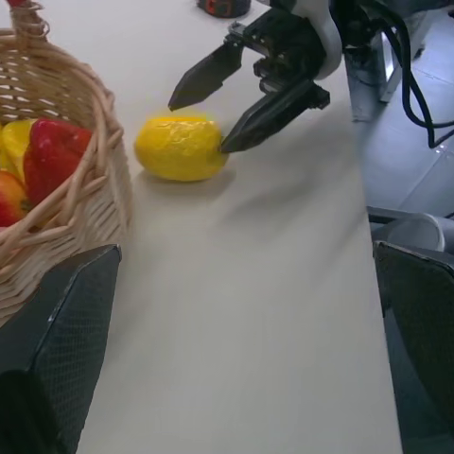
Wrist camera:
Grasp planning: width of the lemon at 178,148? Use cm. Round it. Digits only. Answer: 6
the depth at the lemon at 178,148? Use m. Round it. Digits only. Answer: 0.27
